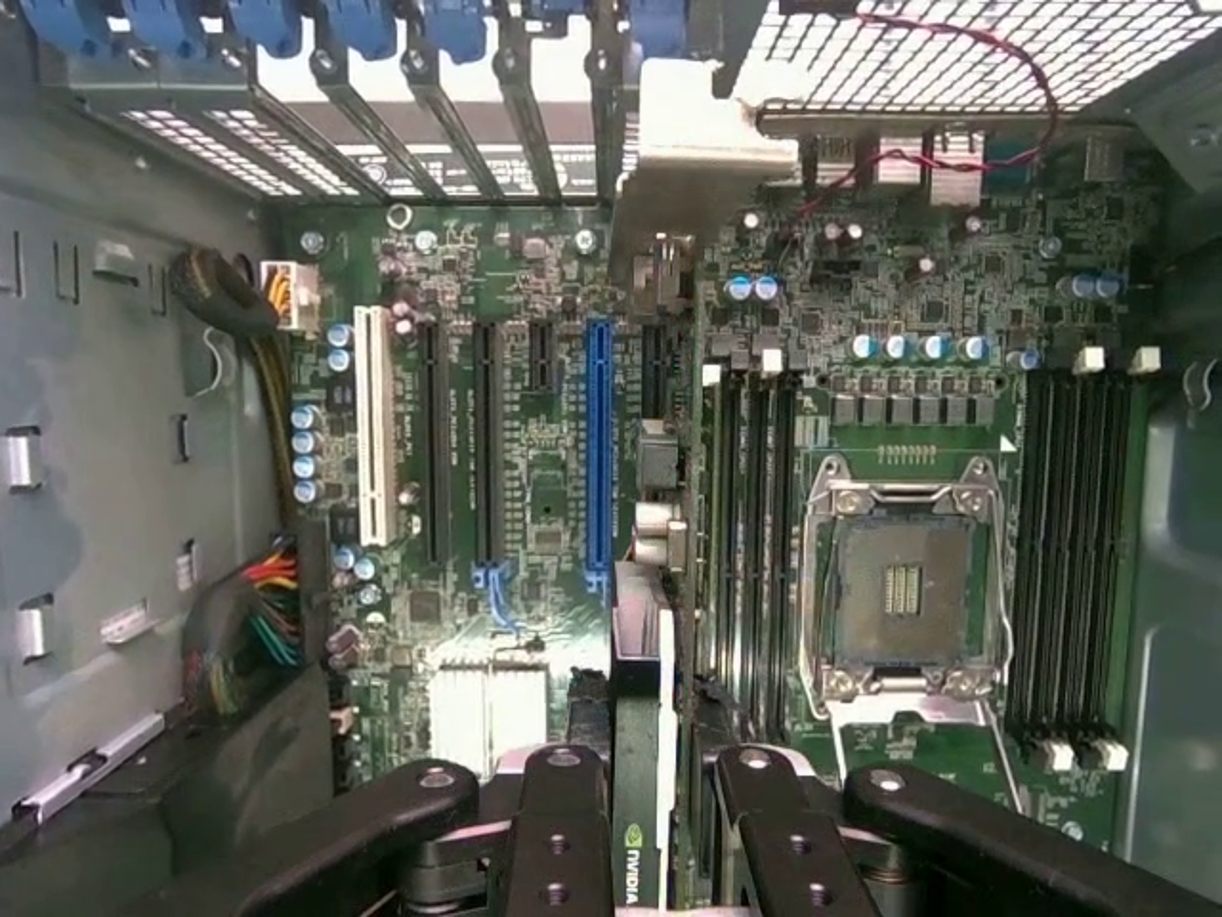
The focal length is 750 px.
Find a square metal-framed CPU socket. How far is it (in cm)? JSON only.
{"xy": [909, 583], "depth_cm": 28.6}
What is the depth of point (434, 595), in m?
0.29
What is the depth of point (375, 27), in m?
0.15
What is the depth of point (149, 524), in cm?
21.0
